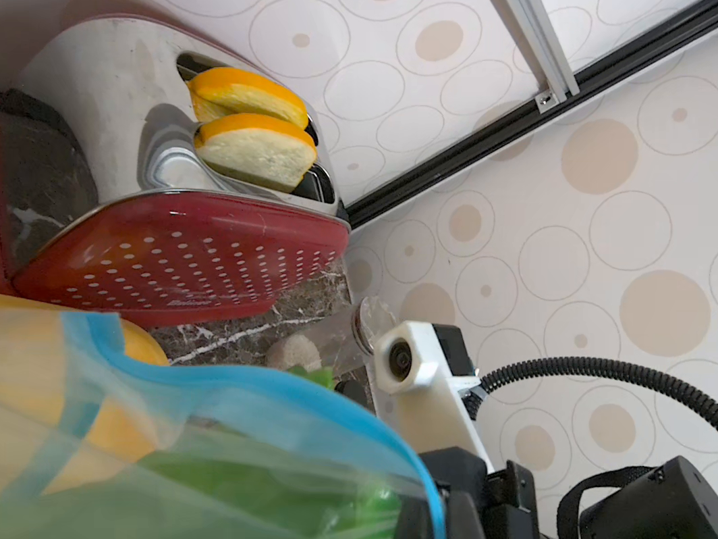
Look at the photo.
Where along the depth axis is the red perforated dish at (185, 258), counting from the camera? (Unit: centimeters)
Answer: roughly 37 cm
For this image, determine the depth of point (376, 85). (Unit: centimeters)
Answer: roughly 58 cm
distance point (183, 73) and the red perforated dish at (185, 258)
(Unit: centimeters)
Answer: roughly 13 cm
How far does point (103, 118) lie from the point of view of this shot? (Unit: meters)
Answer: roughly 0.33 m
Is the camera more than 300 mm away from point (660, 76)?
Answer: yep
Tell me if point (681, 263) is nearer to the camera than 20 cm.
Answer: nope
